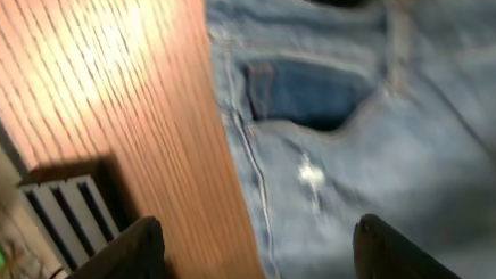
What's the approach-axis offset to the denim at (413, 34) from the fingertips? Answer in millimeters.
about 140 mm
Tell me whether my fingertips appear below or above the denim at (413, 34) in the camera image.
below
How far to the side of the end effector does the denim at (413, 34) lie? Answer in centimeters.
right: 9.0 cm
